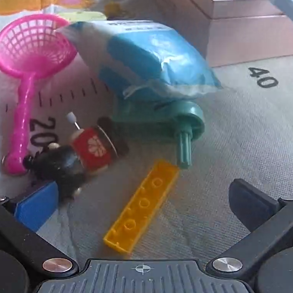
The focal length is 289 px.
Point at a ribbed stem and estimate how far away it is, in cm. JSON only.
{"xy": [184, 148], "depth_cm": 18.2}
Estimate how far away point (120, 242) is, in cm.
14.8
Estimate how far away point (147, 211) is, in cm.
16.0
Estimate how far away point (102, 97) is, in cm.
24.2
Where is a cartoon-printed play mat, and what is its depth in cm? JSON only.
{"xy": [275, 127], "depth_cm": 21.5}
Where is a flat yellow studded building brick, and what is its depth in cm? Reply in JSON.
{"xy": [141, 203], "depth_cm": 16.3}
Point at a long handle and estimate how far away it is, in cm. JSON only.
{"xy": [33, 50], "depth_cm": 26.0}
